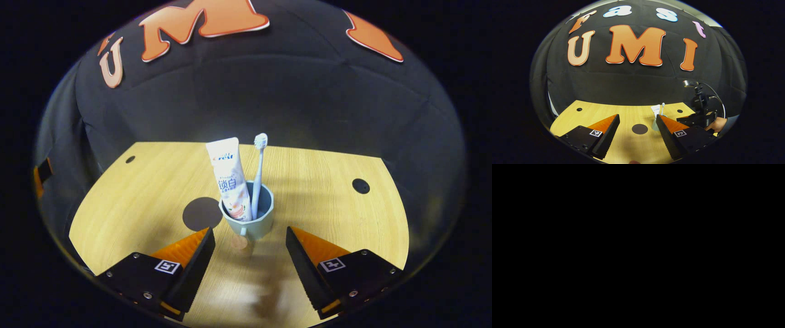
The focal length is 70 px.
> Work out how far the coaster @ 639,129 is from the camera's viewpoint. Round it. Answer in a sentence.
It's roughly 15 inches from the lens.
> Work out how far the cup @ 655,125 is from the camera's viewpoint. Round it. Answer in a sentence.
It's roughly 14 inches from the lens.
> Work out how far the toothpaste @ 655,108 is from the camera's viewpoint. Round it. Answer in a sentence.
It's roughly 14 inches from the lens.
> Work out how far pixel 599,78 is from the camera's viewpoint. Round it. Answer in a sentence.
It's roughly 19 inches from the lens.
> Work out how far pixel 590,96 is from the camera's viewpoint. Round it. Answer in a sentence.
It's roughly 21 inches from the lens.
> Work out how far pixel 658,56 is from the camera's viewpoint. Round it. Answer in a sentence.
It's roughly 17 inches from the lens.
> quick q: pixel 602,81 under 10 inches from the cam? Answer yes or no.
No.
